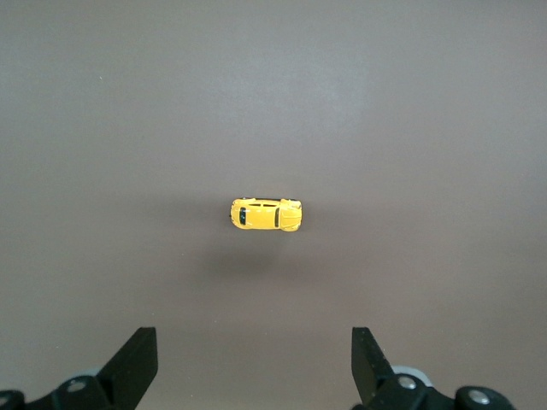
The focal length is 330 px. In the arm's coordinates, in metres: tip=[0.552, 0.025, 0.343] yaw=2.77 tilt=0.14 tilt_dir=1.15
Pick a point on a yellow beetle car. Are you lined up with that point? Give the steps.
Yellow beetle car: pixel (251, 213)
Spot straight below the gripper: (270, 202)
Error right in the image ~ -0.026 m
Error up in the image ~ -0.011 m
Image right, in the arm's axes = (cos(yaw), sin(yaw)) = (cos(2.77), sin(2.77)) = (-0.932, 0.363)
Image up, in the arm's axes = (-sin(yaw), cos(yaw)) = (-0.363, -0.932)
Move = error right * image right + error up * image up = -0.026 * (-0.932, 0.363) + (-0.011) * (-0.363, -0.932) = (0.028, 0.001) m
Target = tip + move = (0.552, 0.025) + (0.028, 0.001) = (0.580, 0.026) m
Distance to move = sqrt(0.028**2 + 0.001**2) = 0.028 m
Lined up (within 0.02 m)? 0.028 >= 0.02, so no
